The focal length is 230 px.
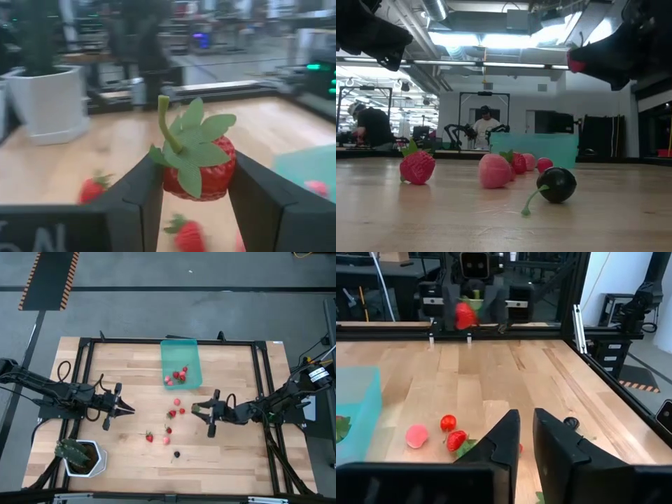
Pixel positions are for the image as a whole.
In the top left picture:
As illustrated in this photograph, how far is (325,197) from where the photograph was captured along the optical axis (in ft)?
0.920

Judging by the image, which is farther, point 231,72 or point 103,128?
point 231,72

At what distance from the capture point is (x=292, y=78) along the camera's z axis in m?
3.592

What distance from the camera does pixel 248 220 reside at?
75 millimetres

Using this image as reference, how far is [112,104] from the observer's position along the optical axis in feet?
2.015

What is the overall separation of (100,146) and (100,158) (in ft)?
0.133

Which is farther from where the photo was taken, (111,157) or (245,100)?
(245,100)

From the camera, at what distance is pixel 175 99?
0.623 m

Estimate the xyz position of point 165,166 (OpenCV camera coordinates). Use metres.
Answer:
(-0.001, 0.016, 0.090)

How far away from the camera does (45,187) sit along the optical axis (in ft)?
1.146

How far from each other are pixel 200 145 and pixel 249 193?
0.082 feet

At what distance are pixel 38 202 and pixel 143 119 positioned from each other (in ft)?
1.003

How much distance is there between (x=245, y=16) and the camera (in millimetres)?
3990

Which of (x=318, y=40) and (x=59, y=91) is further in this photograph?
(x=318, y=40)

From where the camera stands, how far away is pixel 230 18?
159.07 inches

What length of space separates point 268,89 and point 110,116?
479mm

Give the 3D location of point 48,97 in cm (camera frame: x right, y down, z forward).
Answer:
(-22.9, -5.4, 43.4)

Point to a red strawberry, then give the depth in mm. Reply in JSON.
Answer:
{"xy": [198, 168], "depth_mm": 84}
